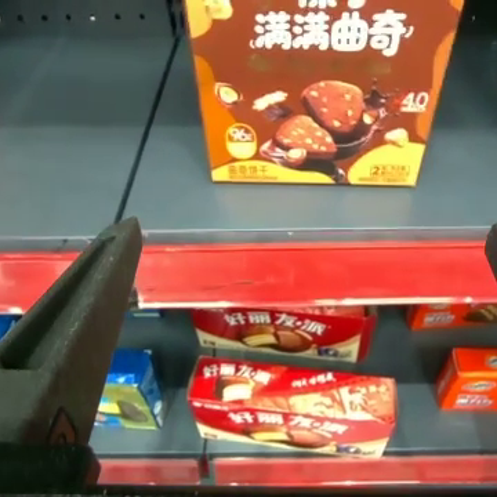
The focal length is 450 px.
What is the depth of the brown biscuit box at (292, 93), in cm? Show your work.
Real size: about 13.2 cm
Edge pixels: (199, 93), (438, 93)
Apparent size = 438 - 199 = 239 px
Distance = focal length * real size / apparent size = 450 * 13.2 / 239 = 24.9 cm
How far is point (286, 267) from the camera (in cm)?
26.9
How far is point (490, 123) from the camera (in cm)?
35.0
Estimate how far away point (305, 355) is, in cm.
64.6
